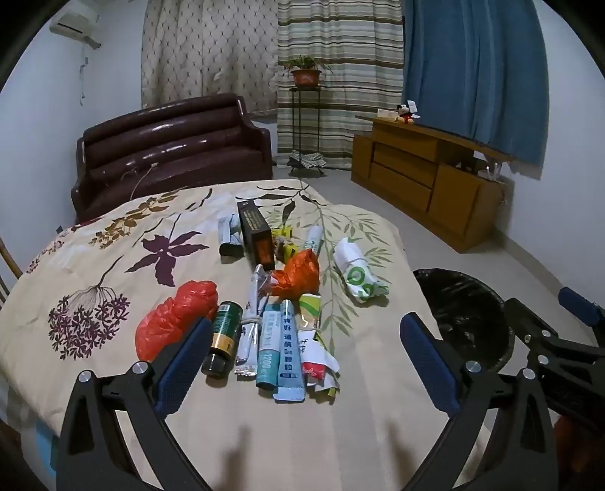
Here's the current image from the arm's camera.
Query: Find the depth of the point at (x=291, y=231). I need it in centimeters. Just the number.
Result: 33.1
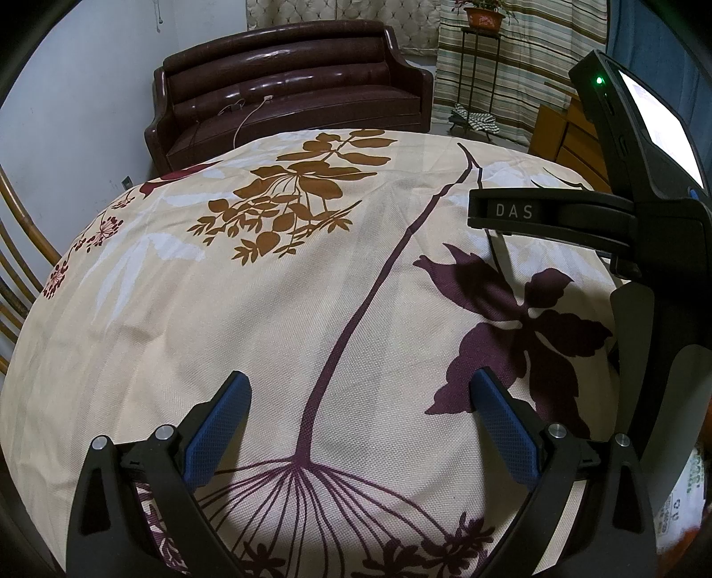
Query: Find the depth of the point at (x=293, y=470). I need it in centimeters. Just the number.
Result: 8.7
